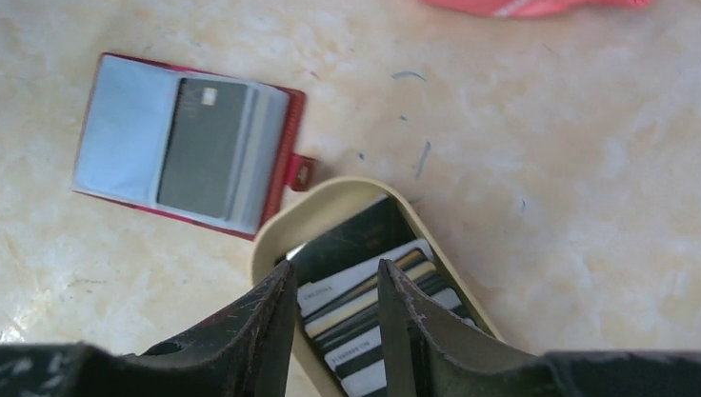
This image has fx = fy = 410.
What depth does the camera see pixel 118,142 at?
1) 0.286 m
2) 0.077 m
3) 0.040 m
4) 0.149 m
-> 1
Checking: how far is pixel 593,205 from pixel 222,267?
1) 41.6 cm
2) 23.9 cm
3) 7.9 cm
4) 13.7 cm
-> 2
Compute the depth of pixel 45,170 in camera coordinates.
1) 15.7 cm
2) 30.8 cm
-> 2
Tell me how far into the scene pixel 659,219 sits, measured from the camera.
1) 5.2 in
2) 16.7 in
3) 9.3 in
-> 3
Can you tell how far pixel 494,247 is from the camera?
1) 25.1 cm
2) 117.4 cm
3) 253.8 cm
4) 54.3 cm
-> 1
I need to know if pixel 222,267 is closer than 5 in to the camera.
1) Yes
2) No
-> 2
